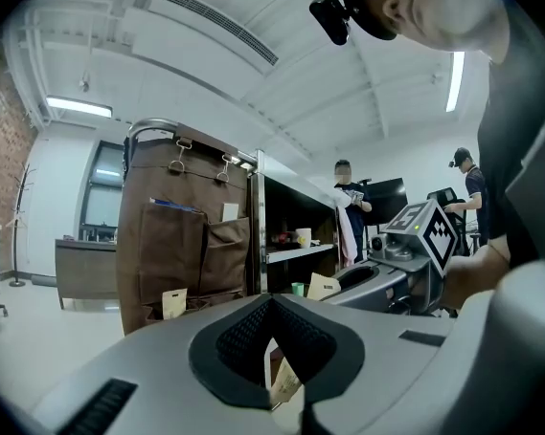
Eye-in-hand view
the packet located at 323,287 distance from lens: 0.15 metres
camera-to-point at 219,105 distance: 1.92 metres
closer: the point at 145,272 or the point at 355,122: The point at 145,272
